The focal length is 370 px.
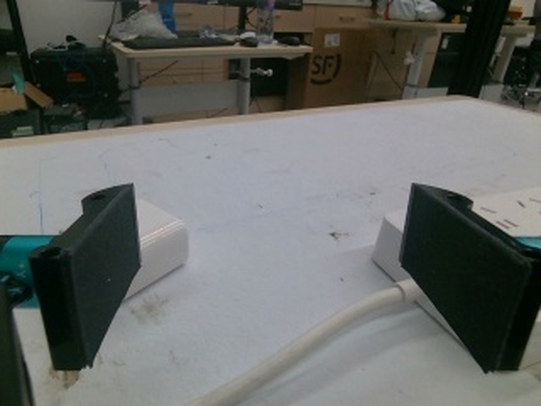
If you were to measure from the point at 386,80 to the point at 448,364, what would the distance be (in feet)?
9.264

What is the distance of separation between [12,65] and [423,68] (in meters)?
2.595

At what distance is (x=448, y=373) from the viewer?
15.9 centimetres

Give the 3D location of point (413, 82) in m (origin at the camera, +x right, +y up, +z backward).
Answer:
(0.867, 0.739, -2.318)

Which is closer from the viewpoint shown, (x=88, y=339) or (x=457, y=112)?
(x=88, y=339)

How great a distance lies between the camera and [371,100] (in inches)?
113.89

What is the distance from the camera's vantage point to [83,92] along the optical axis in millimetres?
2295

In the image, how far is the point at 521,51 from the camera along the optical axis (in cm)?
277.3

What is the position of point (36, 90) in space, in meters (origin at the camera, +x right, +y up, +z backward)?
(-1.349, 0.649, -1.994)

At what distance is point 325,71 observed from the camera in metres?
2.633

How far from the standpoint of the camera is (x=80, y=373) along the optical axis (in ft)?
0.457

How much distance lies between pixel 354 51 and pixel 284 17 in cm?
58.6

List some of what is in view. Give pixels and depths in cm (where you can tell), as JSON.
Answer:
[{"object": "adapter cube", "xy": [159, 246], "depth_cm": 18.2}, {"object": "cable", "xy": [303, 351]}]

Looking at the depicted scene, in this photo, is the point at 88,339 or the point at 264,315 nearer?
the point at 88,339

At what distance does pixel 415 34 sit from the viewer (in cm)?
223.4

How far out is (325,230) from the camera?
0.249m

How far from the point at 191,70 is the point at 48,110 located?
0.887m

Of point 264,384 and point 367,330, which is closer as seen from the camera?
point 264,384
